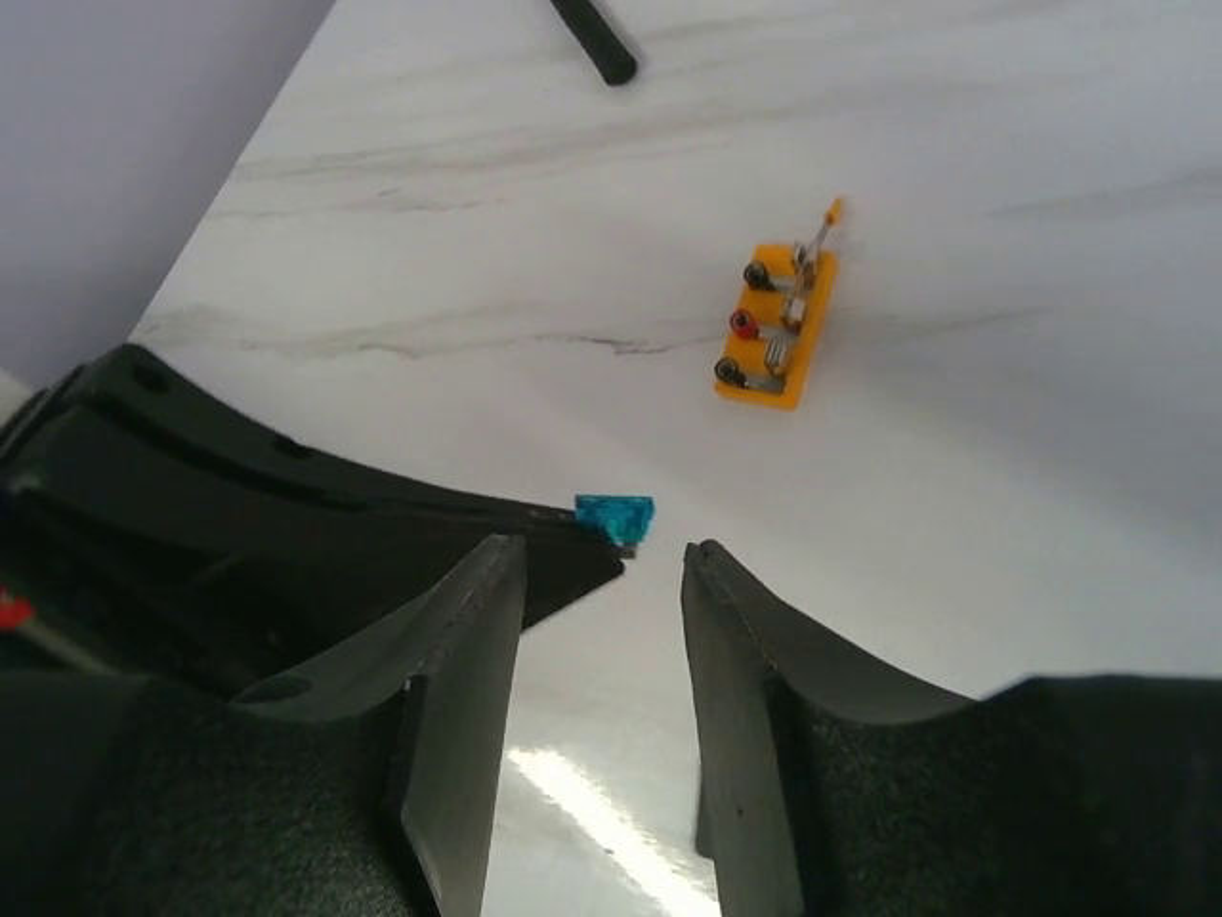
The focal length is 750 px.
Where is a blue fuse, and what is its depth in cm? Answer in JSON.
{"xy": [621, 516], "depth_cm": 17.9}
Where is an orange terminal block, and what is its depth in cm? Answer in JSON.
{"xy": [778, 316], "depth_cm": 34.7}
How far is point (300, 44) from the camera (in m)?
0.59
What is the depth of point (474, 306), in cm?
43.5
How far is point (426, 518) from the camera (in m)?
0.17
